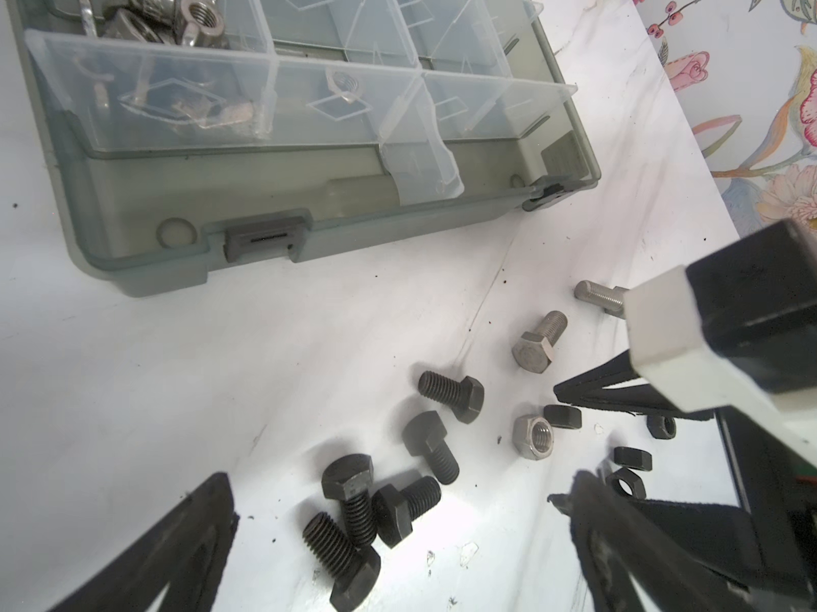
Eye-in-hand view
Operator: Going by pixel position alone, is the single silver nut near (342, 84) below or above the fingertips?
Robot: above
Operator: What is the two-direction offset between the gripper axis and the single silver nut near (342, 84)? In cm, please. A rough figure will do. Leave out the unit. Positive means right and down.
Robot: [-3, -10]
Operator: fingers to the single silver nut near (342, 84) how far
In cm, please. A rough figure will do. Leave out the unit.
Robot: 16
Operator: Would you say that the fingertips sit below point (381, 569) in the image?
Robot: no
